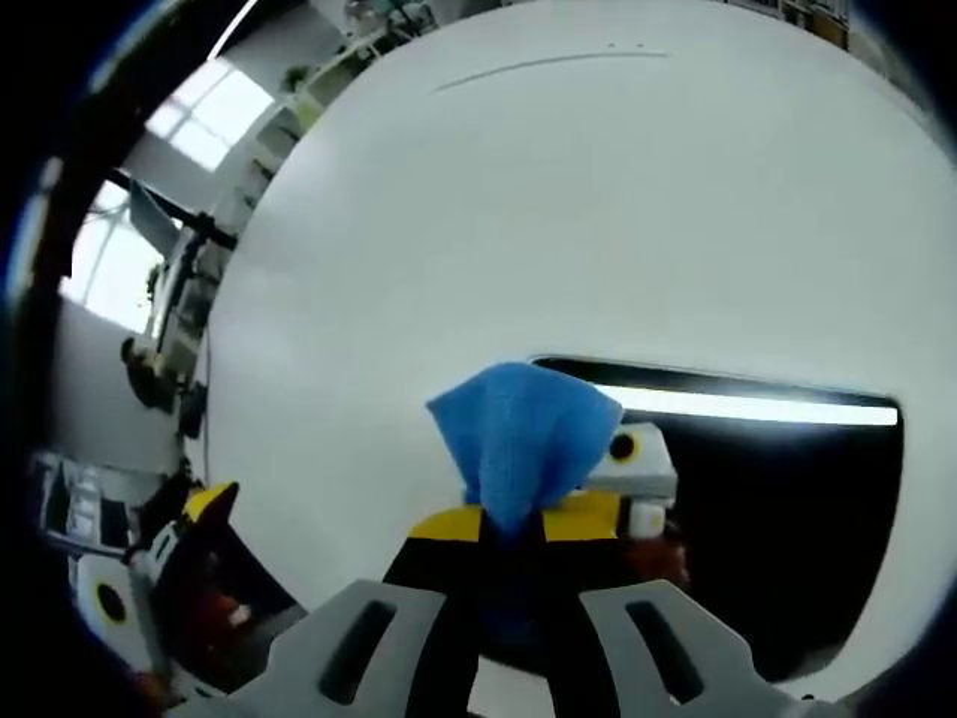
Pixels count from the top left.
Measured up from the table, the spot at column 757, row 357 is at 0.0 centimeters.
